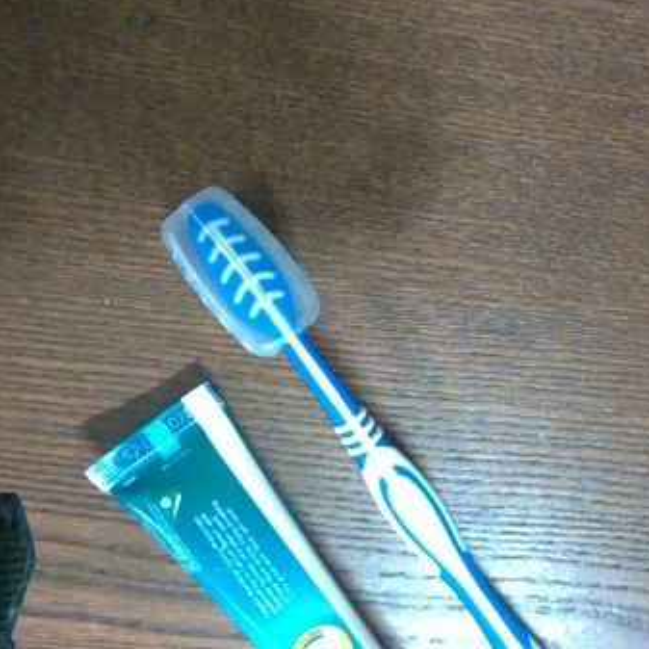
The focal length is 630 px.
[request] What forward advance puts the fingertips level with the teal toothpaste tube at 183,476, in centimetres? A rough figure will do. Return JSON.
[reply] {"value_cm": 4}
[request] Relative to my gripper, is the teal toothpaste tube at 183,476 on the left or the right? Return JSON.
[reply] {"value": "left"}
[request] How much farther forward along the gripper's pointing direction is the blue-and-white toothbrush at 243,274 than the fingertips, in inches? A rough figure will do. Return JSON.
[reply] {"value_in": 2}
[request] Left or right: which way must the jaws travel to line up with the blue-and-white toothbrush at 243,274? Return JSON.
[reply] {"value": "left"}
